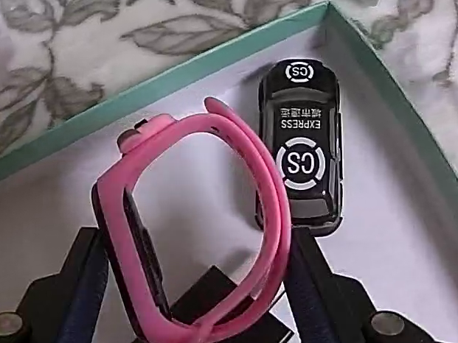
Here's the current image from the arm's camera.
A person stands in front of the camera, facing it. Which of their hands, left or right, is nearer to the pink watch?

Right.

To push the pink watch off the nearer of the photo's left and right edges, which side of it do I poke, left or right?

Right.

